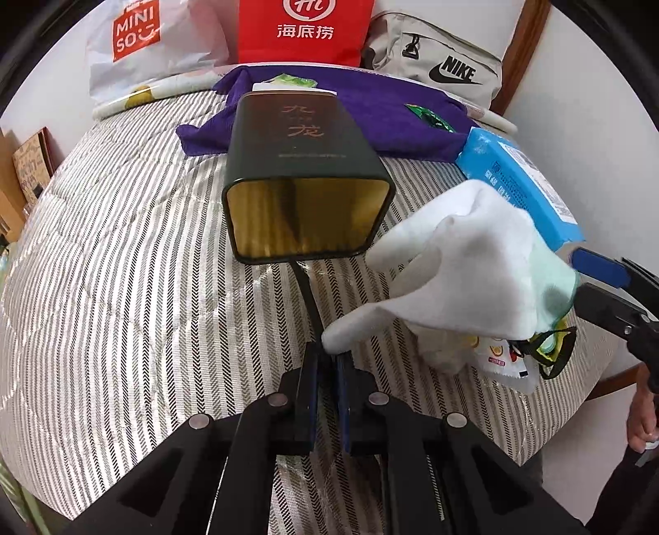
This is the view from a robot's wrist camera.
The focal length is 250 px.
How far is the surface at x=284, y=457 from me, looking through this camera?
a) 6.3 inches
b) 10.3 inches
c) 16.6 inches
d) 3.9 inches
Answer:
d)
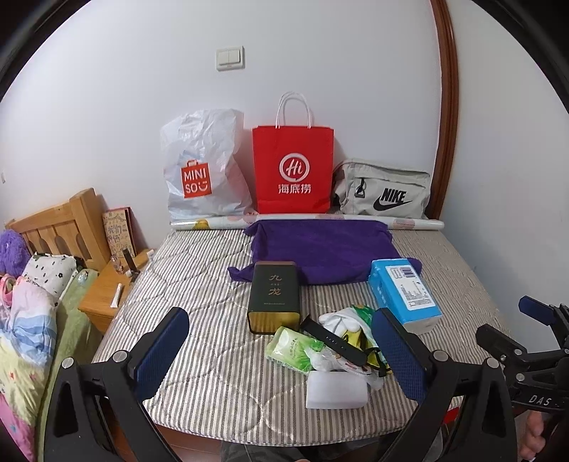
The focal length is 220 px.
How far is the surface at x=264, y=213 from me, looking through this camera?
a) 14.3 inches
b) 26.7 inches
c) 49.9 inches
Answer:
b)
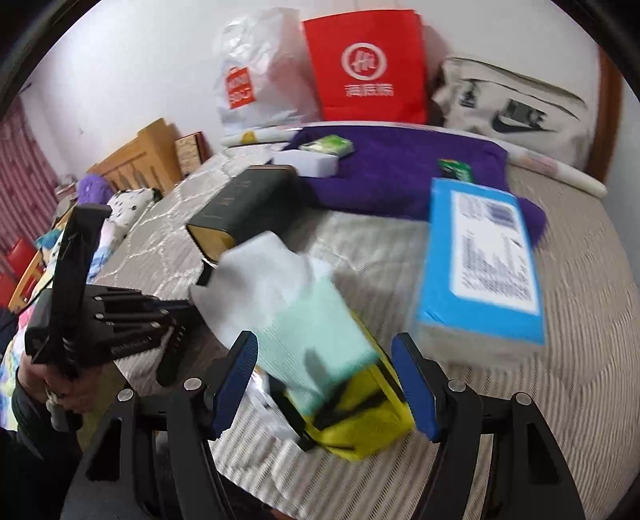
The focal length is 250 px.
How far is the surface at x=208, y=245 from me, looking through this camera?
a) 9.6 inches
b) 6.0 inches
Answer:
a)
